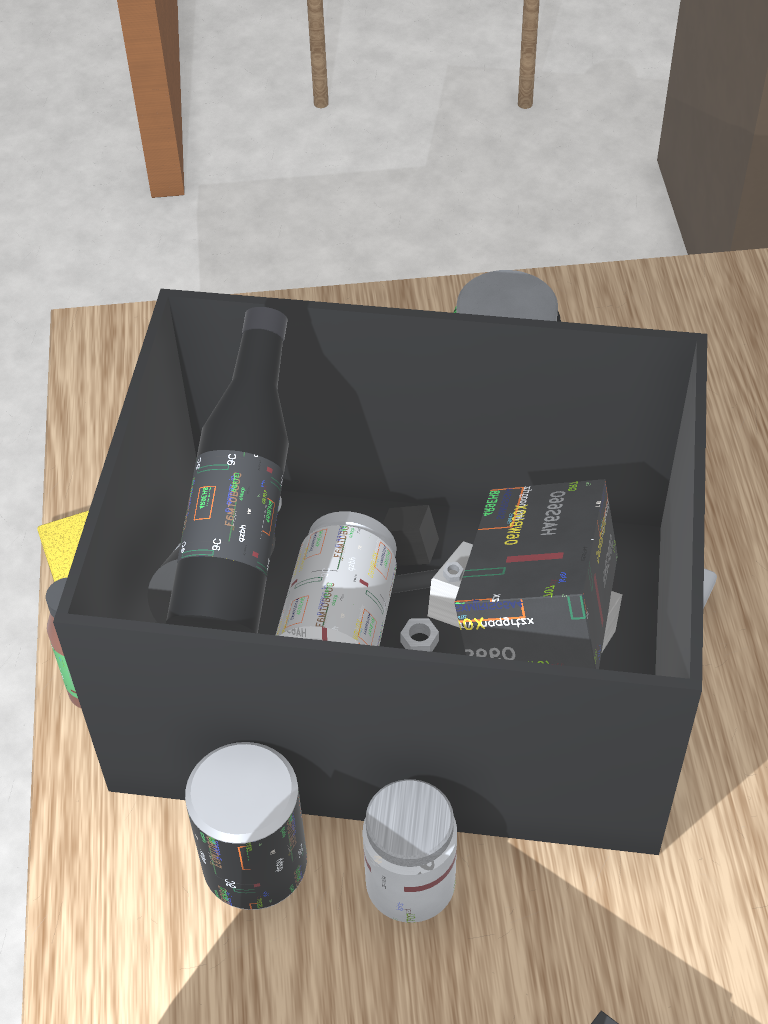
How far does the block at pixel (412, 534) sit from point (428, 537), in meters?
0.02 m
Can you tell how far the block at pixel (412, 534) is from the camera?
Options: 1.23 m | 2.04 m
1.23 m
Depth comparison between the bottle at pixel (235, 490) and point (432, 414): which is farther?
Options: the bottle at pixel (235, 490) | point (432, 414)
point (432, 414)
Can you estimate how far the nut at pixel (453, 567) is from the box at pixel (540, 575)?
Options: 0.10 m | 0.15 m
0.10 m
